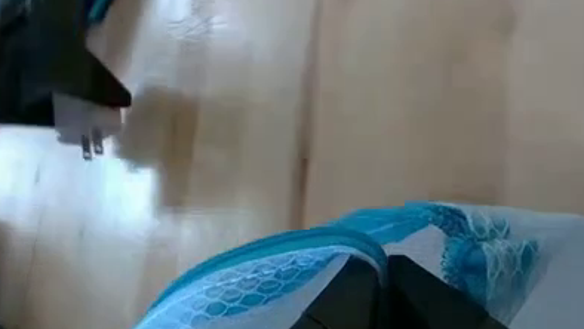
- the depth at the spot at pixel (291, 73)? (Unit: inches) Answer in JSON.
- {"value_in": 9.8}
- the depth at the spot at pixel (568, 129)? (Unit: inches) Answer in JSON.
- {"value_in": 6.0}
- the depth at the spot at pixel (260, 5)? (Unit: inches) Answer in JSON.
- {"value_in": 11.1}
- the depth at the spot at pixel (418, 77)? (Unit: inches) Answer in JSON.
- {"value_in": 7.8}
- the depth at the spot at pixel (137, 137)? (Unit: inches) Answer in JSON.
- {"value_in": 13.0}
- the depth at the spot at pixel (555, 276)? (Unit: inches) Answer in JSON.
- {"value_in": 5.2}
